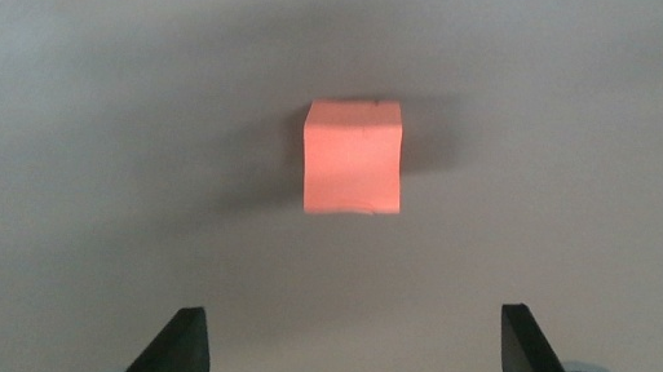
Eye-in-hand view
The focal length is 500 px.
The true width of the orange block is 62 mm.
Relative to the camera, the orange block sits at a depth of 323 mm.
